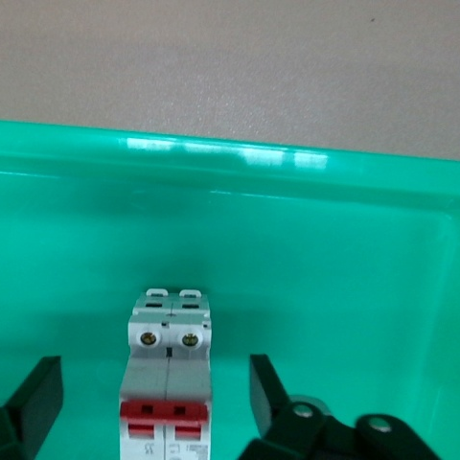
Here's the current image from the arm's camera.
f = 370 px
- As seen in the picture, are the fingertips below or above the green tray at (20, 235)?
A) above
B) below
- B) below
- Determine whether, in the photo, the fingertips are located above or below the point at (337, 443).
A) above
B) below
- A) above
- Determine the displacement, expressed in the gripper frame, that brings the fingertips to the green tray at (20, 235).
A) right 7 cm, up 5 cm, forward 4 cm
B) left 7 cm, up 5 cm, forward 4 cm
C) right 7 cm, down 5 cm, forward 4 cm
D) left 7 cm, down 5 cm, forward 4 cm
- B) left 7 cm, up 5 cm, forward 4 cm
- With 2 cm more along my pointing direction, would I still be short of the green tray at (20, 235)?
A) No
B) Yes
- B) Yes
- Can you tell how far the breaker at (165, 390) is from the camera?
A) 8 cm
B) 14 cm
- B) 14 cm
